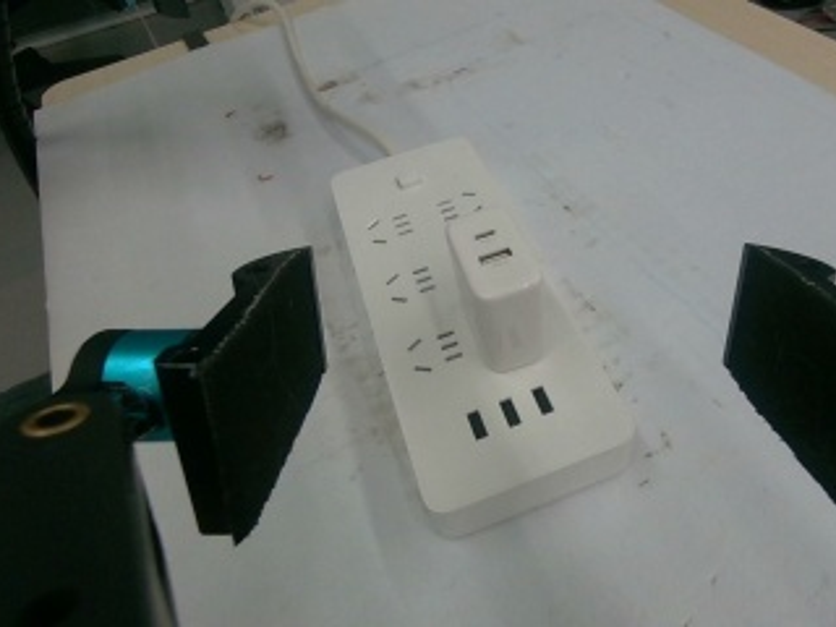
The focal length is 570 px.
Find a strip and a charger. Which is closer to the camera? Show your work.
Strip: at (476, 340), depth ≈ 23.7 cm
Charger: at (497, 299), depth ≈ 20.3 cm
Depths: 20.3 < 23.7
Answer: charger
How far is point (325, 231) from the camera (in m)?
0.347
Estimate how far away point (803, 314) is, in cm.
9.0
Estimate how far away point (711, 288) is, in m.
0.288
